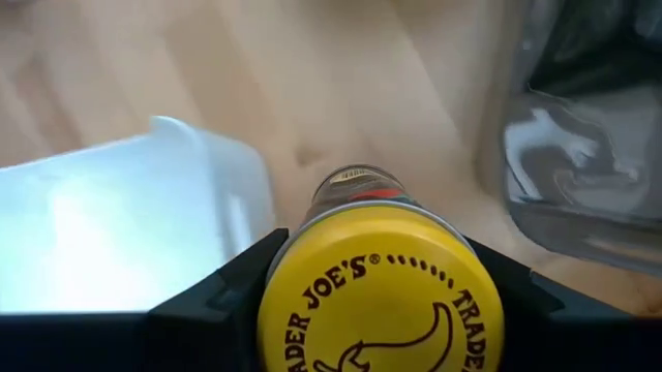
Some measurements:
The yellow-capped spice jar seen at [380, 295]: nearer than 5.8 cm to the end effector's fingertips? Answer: yes
